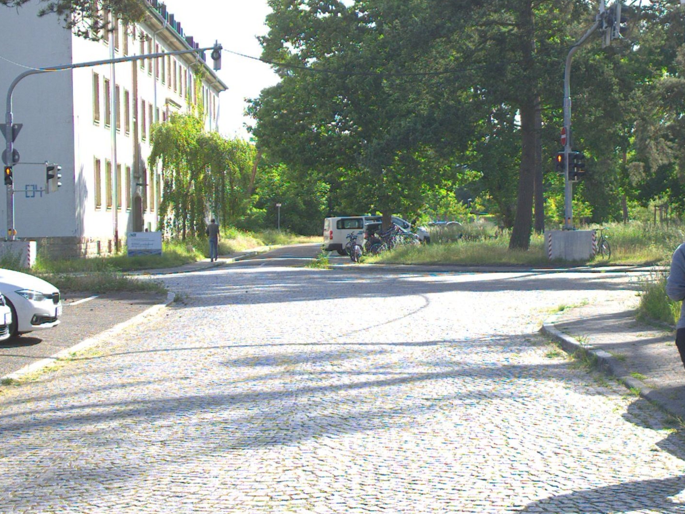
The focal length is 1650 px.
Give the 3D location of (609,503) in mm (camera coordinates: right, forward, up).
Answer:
(1423, 8804, -1306)

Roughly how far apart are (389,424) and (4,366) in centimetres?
720

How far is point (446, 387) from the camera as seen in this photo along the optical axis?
14.9m

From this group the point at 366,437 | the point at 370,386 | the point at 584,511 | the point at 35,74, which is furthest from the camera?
the point at 35,74

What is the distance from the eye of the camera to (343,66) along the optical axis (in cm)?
6873

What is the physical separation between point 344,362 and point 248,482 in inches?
318

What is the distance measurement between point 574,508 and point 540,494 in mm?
415

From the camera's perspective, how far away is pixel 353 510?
8.67 meters

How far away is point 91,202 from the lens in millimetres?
62447

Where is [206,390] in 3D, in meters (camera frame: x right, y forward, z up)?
(-1.23, 14.96, -1.20)

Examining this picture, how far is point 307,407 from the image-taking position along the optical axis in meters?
13.4

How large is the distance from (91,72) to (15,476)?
178ft

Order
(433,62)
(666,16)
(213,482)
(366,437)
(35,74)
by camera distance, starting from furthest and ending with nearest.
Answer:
(433,62) → (35,74) → (666,16) → (366,437) → (213,482)

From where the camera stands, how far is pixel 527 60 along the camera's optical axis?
56.1 meters

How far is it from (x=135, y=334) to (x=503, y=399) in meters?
11.4

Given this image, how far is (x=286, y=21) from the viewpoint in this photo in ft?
229

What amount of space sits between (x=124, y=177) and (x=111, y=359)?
52409mm

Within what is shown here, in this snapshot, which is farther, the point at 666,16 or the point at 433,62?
the point at 433,62

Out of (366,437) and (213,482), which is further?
(366,437)

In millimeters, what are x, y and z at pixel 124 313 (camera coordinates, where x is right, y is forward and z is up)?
(-3678, 27867, -945)

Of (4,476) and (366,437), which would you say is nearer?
(4,476)

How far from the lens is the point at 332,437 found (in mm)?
11505

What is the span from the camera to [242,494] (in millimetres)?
9179
